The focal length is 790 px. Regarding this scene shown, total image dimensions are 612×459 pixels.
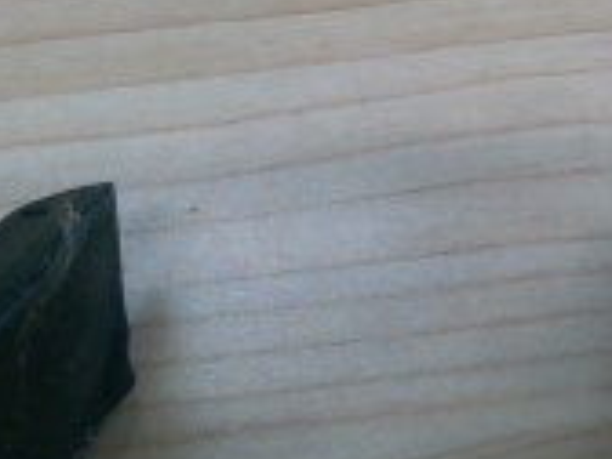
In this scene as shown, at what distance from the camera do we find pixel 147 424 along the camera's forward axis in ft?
0.33

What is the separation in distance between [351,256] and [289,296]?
0.01 meters

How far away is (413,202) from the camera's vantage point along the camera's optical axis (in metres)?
0.11

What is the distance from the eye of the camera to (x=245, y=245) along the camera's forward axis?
111 mm

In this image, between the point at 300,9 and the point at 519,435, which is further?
the point at 300,9

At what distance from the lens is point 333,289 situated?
0.351ft

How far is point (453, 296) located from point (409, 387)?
0.046 feet

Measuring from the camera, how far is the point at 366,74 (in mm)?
122

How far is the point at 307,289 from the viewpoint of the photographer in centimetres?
10.7

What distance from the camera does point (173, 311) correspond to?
10.7 centimetres

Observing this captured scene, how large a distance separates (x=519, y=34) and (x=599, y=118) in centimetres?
1.9

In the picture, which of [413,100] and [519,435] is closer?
[519,435]

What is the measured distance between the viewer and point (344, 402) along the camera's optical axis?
0.328 ft

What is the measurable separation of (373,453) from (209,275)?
1.27 inches

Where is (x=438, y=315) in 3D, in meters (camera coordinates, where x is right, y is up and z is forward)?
(0.018, -0.011, 0.105)

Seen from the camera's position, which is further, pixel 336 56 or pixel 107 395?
pixel 336 56

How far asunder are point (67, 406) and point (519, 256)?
0.06 metres

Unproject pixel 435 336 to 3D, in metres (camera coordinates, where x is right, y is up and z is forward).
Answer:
(0.017, -0.014, 0.103)

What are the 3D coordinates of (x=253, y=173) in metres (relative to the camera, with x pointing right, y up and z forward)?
(-0.008, 0.008, 0.116)

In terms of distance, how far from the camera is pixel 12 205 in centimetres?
11.5
